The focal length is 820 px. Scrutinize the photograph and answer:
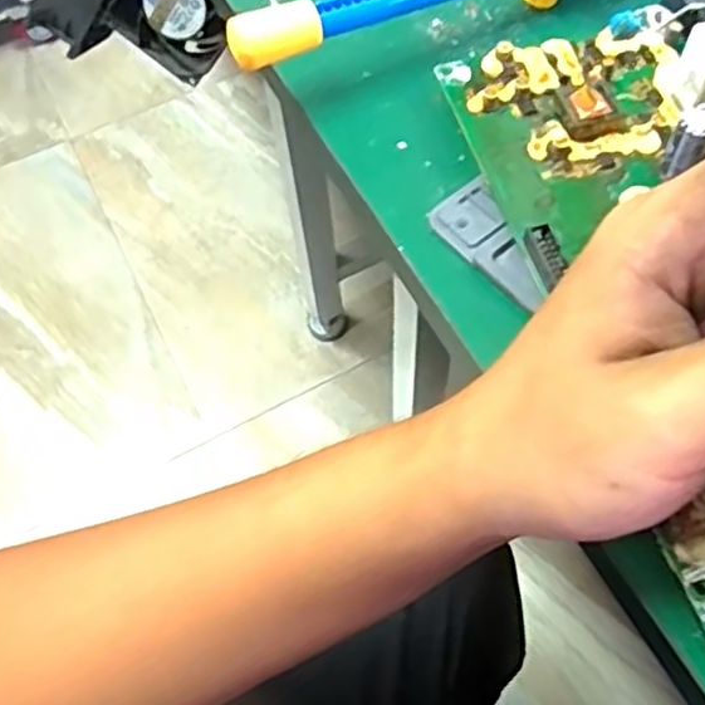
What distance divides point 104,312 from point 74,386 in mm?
118

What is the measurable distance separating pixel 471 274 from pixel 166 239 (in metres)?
1.041

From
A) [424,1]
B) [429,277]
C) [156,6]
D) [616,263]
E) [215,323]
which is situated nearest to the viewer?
[616,263]

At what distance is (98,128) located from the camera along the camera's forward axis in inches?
54.28

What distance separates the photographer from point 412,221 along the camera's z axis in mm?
304

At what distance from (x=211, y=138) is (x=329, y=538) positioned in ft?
3.994

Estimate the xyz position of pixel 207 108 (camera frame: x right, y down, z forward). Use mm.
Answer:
(-248, -420, 1392)

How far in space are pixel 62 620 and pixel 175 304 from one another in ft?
3.215

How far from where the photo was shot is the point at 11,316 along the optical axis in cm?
119.8

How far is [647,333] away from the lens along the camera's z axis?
18.6 cm

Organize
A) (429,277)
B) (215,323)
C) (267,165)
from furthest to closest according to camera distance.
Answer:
(267,165)
(215,323)
(429,277)

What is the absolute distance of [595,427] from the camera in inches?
7.26

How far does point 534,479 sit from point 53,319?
1.113 m

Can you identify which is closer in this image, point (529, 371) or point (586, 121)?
point (529, 371)

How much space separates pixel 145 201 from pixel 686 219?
1211mm

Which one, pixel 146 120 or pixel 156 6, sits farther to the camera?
pixel 146 120

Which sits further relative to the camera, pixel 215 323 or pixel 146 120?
pixel 146 120

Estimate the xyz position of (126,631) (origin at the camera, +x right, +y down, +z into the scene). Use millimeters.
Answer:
(-69, 84, 257)

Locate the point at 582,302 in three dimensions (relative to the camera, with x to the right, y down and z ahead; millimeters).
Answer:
(55, -12, 192)

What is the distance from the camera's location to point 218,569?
0.246 metres

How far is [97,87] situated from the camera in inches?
56.49

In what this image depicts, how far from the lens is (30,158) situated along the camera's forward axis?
136.8 centimetres

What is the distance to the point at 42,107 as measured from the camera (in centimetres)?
140.8
